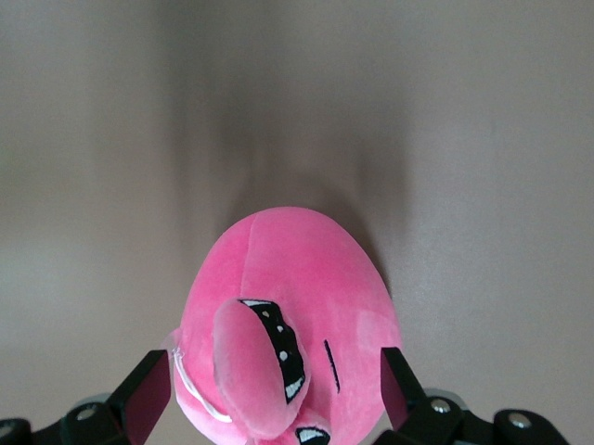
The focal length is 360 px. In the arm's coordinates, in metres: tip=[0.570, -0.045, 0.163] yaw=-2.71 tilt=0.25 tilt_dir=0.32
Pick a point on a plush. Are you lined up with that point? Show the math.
Plush: pixel (288, 297)
Spot straight below the gripper: (275, 354)
Offset right in the image ≈ -0.004 m
Offset up in the image ≈ 0.014 m
Image right, in the arm's axes = (cos(yaw), sin(yaw)) = (cos(-2.71), sin(-2.71)) = (-0.908, -0.418)
Image up, in the arm's axes = (-sin(yaw), cos(yaw)) = (0.418, -0.908)
Move = offset right × image right + offset up × image up = -0.004 × (-0.908, -0.418) + 0.014 × (0.418, -0.908) = (0.009, -0.011) m
Target = tip + move = (0.570, -0.045) + (0.009, -0.011) = (0.579, -0.056) m
Distance to move = √(0.009² + (-0.011)²) = 0.014 m
Lined up (within 0.02 m)? 0.014 < 0.02, so yes
